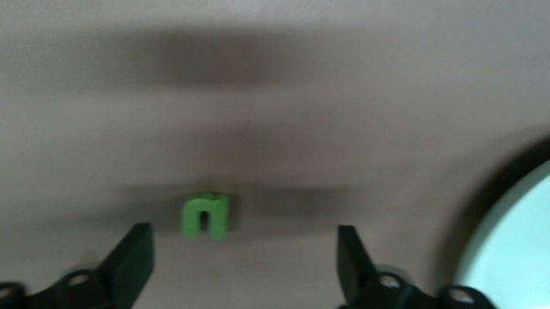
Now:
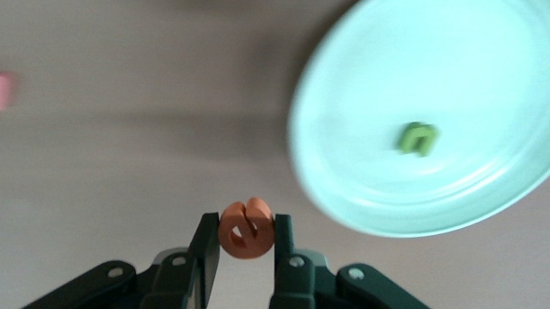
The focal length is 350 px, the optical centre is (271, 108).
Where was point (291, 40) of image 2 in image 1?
[437, 210]
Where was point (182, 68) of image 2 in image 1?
[320, 247]
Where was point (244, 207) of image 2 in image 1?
moved
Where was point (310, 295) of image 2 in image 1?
on the gripper
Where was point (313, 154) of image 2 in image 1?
out of view
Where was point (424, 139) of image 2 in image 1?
out of view
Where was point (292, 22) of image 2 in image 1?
[439, 191]
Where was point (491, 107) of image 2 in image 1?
out of view
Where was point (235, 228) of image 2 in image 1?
moved
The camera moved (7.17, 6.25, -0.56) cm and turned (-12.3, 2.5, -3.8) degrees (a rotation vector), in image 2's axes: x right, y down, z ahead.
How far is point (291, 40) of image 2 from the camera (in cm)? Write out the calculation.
Same point in image 1: (437, 210)
Lens distortion: small
With the camera's turn undone = (437, 210) rotated by (12.3, -2.5, 3.8) degrees = (408, 141)
Shift in x = 408 − 291 = 117 px
Pixels from centre = 408 − 271 = 137 px
Depth = (focal length × move right − pixels from centre × move ahead) ÷ shift = (350 × 7.17 − 137 × (-0.56)) ÷ 117 = (2509.5 − (-76.72)) ÷ 117 = 2586.22 ÷ 117 = 22.1 cm
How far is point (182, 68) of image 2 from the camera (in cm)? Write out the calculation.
Same point in image 1: (320, 247)
Lens distortion: small
With the camera's turn undone = (320, 247) rotated by (12.3, -2.5, 3.8) degrees = (296, 168)
Shift in x = 296 − 182 = 114 px
Pixels from centre = 296 − 271 = 25 px
Depth = (focal length × move right − pixels from centre × move ahead) ÷ shift = (350 × 7.17 − 25 × (-0.56)) ÷ 114 = (2509.5 − (-14)) ÷ 114 = 2523.5 ÷ 114 = 22.1 cm
